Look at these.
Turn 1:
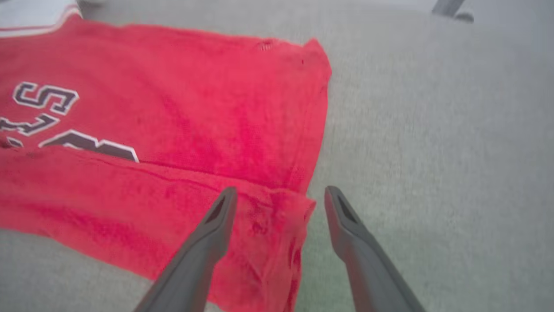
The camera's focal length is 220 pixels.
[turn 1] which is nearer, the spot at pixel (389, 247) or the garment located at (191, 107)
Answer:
the spot at pixel (389, 247)
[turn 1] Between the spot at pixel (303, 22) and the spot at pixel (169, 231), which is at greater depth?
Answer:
the spot at pixel (303, 22)
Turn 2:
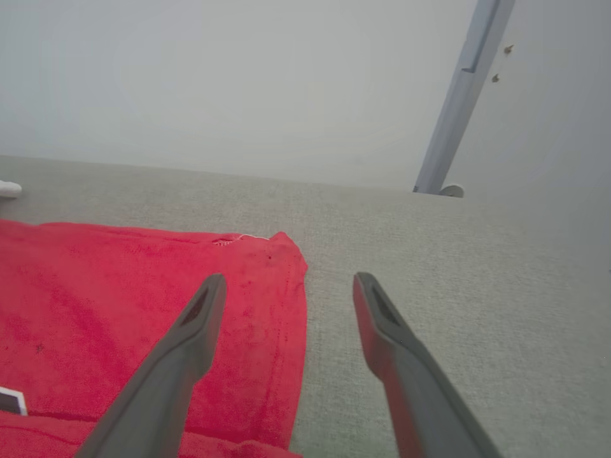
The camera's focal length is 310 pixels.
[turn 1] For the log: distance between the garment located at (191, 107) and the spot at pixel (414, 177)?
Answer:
approx. 0.198 m
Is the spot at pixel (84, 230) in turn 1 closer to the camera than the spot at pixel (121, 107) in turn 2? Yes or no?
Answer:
yes
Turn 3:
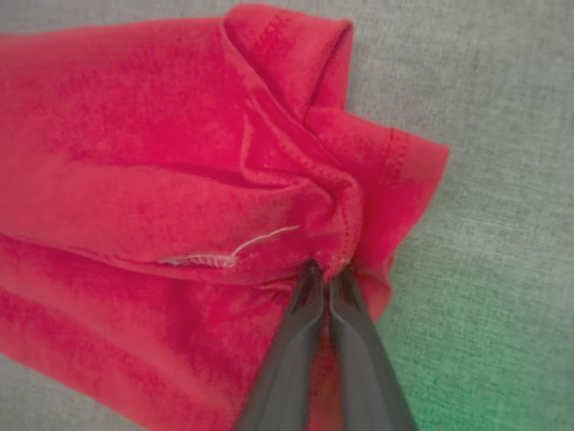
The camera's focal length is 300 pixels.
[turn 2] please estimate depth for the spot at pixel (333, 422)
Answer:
approx. 0.171 m
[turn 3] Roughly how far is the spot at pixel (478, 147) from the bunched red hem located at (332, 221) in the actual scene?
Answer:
approx. 0.057 m
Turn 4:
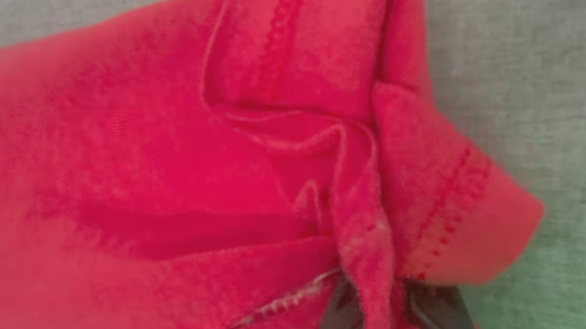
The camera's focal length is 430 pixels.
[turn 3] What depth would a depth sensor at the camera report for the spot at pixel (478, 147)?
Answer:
approx. 0.091 m
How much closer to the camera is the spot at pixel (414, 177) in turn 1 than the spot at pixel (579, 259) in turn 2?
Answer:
0.133 m
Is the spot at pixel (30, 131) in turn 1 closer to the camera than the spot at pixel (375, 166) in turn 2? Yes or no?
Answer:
yes
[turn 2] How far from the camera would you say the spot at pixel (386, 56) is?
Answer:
approx. 0.447 m
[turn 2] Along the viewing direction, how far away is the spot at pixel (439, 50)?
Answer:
approx. 0.442 m
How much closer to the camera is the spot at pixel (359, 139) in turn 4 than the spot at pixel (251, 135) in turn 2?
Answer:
0.437 m
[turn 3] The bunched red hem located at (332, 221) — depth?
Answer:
approx. 0.085 m
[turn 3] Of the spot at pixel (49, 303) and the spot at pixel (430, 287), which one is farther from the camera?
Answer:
the spot at pixel (49, 303)
